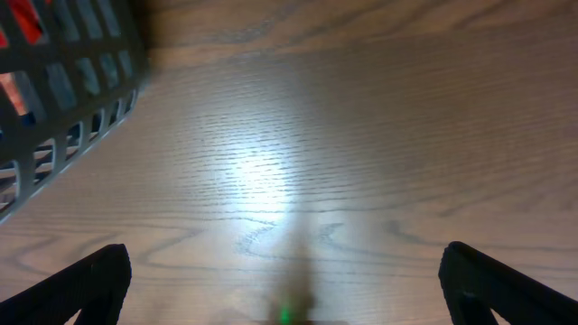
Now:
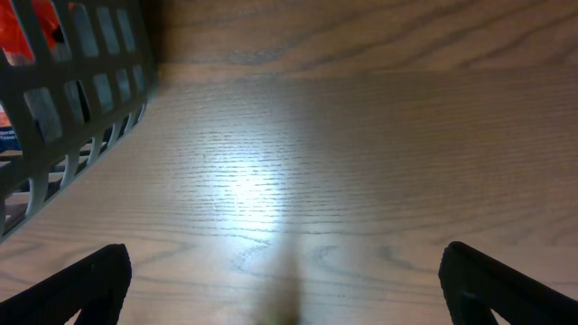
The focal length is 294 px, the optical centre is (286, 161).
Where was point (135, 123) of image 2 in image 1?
[128, 110]
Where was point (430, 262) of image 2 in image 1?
[439, 235]
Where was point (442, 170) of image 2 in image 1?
[445, 138]
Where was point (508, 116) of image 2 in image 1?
[512, 76]
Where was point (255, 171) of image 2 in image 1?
[254, 152]
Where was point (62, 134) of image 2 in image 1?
[46, 118]
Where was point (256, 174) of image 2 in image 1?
[256, 155]
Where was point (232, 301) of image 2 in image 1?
[244, 284]
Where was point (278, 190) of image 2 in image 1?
[279, 169]
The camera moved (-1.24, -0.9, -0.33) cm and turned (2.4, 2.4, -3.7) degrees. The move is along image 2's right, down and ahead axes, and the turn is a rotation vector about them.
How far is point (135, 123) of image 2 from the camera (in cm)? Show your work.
Match in image 1: (128, 110)
Lens distortion: small
With the camera's turn undone = (128, 110) rotated by (-2.4, -2.4, 3.7) degrees = (116, 111)
Parallax in x = 116 - 135 = -19 px
Pixels from centre = 116 - 286 = -170 px
Depth = (focal length * move right - pixels from centre * move ahead) / parallax = (294 * (-1.24) - (-170) * (-0.33)) / (-19) = (-364.56 - 56.1) / (-19) = -420.66 / (-19) = 22.1 cm
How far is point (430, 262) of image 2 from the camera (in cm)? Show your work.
Match in image 1: (439, 235)
Lens distortion: small
With the camera's turn undone = (439, 235) rotated by (-2.4, -2.4, 3.7) degrees = (420, 256)
Parallax in x = 420 - 430 = -10 px
Pixels from centre = 420 - 286 = 134 px
Depth = (focal length * move right - pixels from centre * move ahead) / parallax = (294 * (-1.24) - 134 * (-0.33)) / (-10) = (-364.56 - (-44.22)) / (-10) = -320.34 / (-10) = 32.0 cm
